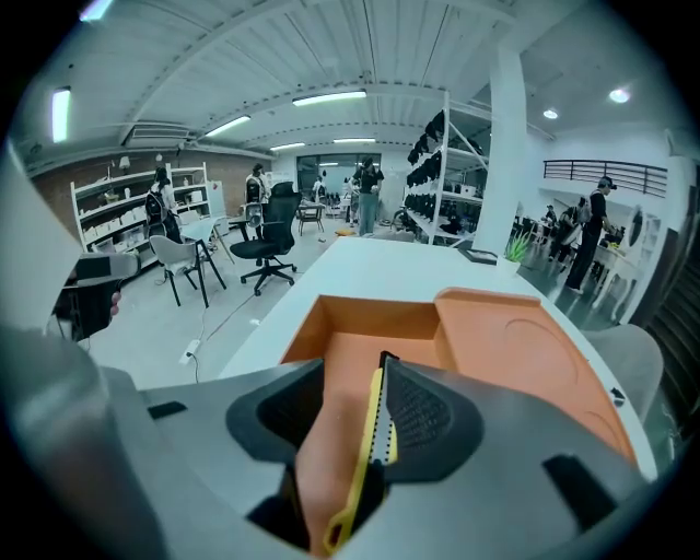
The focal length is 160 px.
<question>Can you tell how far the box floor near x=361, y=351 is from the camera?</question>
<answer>7 in</answer>
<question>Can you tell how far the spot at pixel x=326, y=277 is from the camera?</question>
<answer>14 in</answer>
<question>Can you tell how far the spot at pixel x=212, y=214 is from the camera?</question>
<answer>132 in</answer>
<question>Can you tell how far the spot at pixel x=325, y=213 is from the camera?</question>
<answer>220 in</answer>
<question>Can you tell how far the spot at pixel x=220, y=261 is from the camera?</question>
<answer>91 in</answer>
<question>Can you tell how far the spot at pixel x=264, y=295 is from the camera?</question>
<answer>63 in</answer>
